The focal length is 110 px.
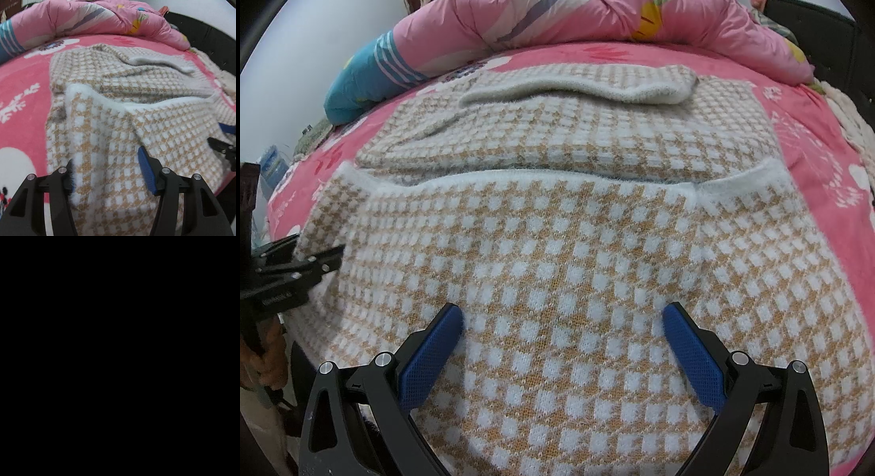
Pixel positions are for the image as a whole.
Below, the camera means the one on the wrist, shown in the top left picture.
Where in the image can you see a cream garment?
(234, 87)

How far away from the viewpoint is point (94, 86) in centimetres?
14.1

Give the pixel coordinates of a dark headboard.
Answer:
[222,41]

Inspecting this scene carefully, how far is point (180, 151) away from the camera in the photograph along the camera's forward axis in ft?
0.39

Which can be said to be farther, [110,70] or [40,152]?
[110,70]

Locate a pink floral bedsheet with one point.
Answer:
(9,101)

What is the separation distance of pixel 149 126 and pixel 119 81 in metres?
0.08

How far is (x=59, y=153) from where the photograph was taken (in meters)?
0.09

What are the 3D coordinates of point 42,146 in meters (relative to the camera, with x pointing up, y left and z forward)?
(-0.032, 0.087, 0.105)

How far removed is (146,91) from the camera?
0.506ft

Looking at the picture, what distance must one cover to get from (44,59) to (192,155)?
41.4 cm

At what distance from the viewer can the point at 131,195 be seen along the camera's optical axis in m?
0.09

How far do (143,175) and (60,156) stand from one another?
0.08 metres

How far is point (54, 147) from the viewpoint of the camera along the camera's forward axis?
0.314ft

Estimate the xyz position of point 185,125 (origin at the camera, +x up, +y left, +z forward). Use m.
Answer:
(-0.009, -0.095, 0.137)

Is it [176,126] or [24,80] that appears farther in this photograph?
[24,80]

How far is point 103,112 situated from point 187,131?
0.11 m

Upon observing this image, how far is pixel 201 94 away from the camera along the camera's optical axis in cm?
18.6

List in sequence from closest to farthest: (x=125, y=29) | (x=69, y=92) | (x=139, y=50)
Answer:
(x=69, y=92) → (x=139, y=50) → (x=125, y=29)

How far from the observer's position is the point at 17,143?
0.10 meters
